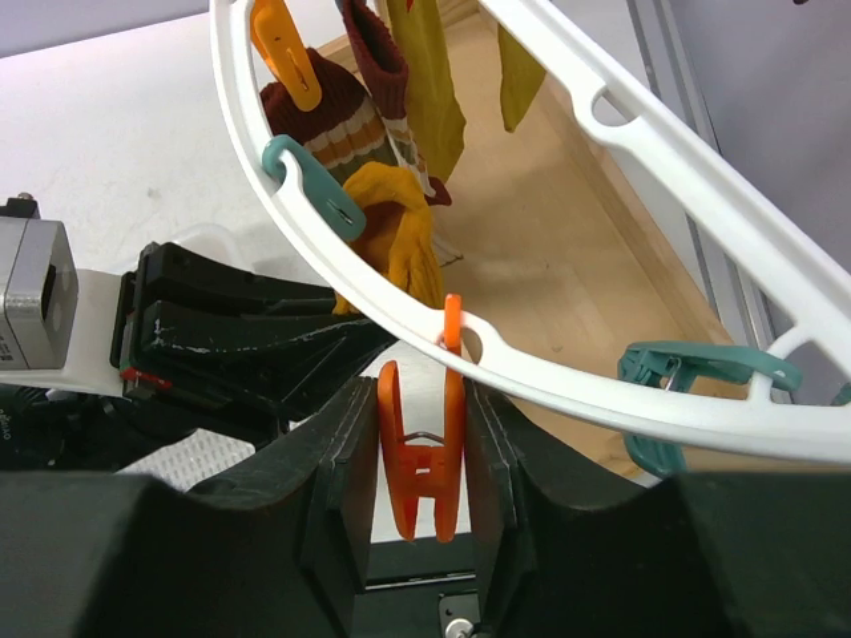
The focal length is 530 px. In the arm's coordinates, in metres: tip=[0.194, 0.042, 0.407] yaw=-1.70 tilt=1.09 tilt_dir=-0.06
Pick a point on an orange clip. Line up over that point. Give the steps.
Orange clip: pixel (423, 459)
Where the gripper would land: (471, 417)
Offset right in the picture ~ 0.005 m, ignoring height (the point only appears left of the landing spot because of the viewpoint)
Offset up in the picture ~ -0.021 m
Picture right, in the arm's axes = (cos(yaw), sin(yaw)) = (cos(-1.70), sin(-1.70)) = (-0.129, -0.992)
Picture up, in the arm's axes = (-sin(yaw), cos(yaw)) = (0.992, -0.129)
Move = offset right * picture right + offset up * picture up = 0.005 * (-0.129, -0.992) + (-0.021) * (0.992, -0.129) = (-0.021, -0.002) m
New position = tip + move = (0.194, 0.042) + (-0.021, -0.002) = (0.173, 0.040) m
Distance to move = sqrt((-0.021)**2 + (-0.002)**2) = 0.021 m
Lined up before moving (within 0.02 m)? 0.021 >= 0.02, so no
